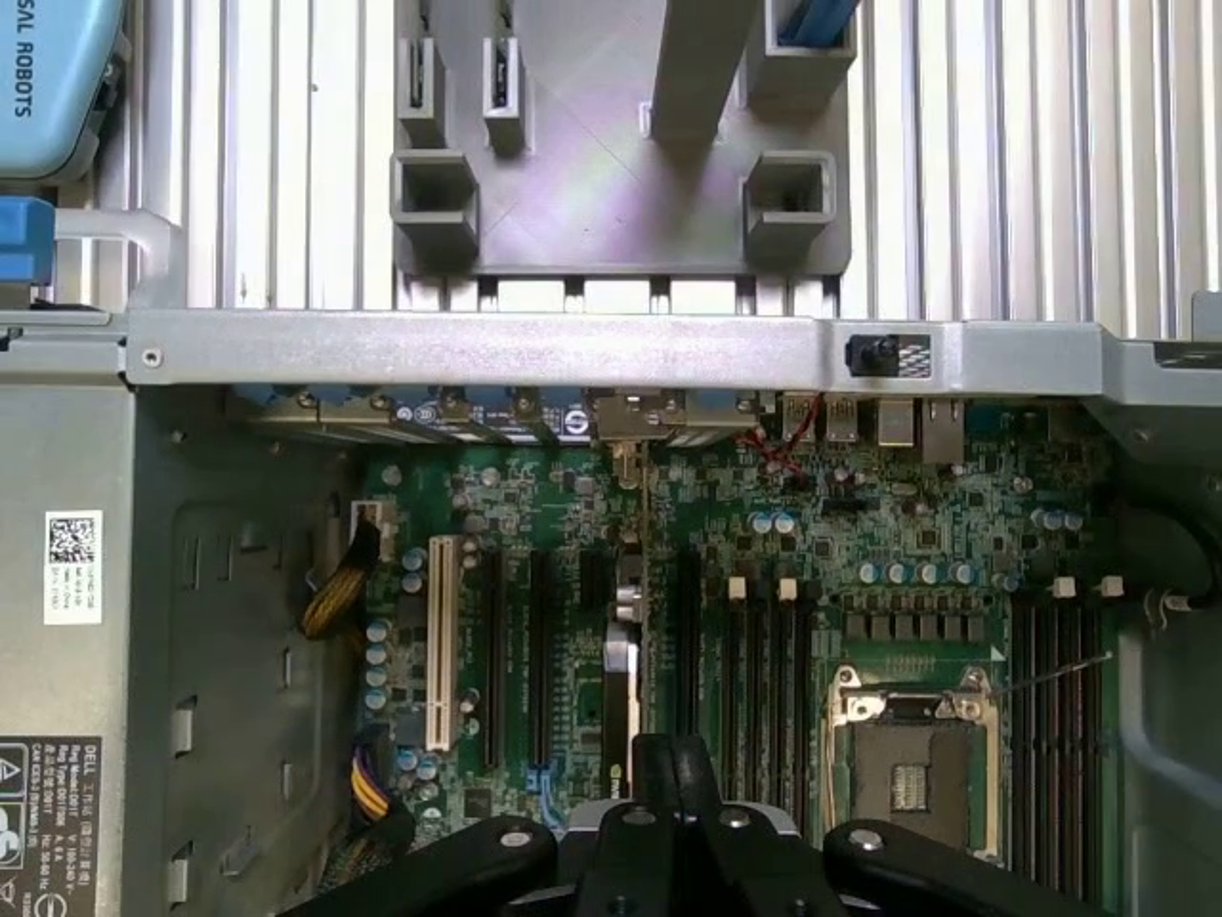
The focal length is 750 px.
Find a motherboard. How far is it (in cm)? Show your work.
Position in the image: (846, 606)
Endpoints: (365, 653), (1104, 653)
Apparent size = 1104 - 365 = 739 px
Physical size ≈ 31.2 cm
Depth = focal length × physical size / apparent size = 750 × 31.2 / 739 = 31.7 cm
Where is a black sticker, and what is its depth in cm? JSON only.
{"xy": [48, 772], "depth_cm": 16.8}
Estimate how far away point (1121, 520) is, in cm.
31.7
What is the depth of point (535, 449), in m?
0.322
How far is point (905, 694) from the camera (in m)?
0.314
